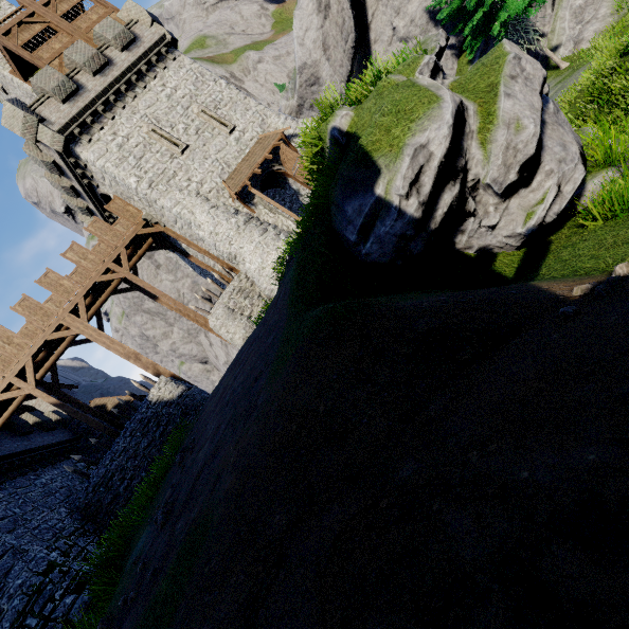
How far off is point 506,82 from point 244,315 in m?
17.4

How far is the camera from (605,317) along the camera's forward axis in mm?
3211

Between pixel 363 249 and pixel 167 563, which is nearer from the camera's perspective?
pixel 167 563

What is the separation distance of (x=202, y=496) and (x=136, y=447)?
49.4ft

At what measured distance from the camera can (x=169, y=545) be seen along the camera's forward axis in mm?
5495

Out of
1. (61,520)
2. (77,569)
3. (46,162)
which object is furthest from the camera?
(46,162)

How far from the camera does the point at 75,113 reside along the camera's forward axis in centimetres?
1852

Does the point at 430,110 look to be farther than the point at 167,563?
Yes

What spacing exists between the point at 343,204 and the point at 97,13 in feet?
88.0

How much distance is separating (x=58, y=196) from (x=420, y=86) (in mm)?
76321

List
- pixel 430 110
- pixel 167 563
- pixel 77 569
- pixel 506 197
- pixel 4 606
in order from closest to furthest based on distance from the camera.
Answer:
1. pixel 167 563
2. pixel 430 110
3. pixel 506 197
4. pixel 4 606
5. pixel 77 569

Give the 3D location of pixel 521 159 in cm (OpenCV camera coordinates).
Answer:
(366, -276, 607)

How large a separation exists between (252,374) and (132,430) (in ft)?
44.8

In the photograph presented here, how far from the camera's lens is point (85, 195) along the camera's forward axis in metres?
23.1

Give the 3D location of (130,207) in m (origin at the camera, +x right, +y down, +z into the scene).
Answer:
(-11.99, -7.00, 21.66)

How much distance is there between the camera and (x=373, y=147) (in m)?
6.57

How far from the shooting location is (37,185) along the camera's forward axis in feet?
216

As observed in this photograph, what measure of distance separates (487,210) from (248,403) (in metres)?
6.11

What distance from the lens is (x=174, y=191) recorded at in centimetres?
1933

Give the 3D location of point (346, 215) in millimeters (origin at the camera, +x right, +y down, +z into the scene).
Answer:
(657, -2070, 7058)

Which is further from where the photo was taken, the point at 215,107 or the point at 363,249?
the point at 215,107

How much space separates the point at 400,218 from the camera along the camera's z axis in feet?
20.8

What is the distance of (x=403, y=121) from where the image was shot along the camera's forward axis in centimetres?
626
